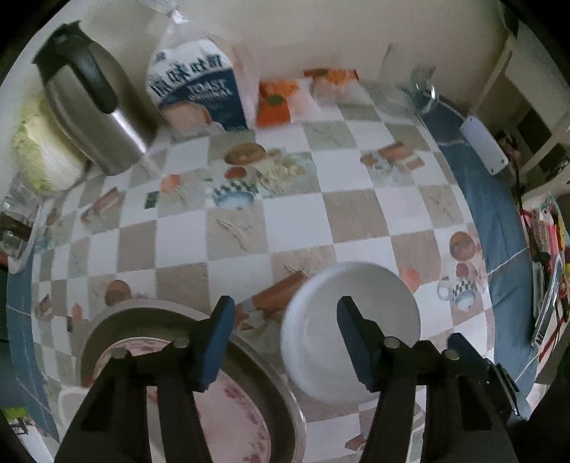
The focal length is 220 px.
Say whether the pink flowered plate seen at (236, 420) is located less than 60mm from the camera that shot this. No
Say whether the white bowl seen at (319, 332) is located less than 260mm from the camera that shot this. Yes
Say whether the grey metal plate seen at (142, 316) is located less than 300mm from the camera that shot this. Yes
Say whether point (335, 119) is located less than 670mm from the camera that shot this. Yes
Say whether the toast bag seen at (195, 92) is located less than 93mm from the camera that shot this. No
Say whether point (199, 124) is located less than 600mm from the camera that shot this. Yes
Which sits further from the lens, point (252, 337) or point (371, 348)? point (252, 337)
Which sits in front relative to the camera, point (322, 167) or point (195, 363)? point (195, 363)
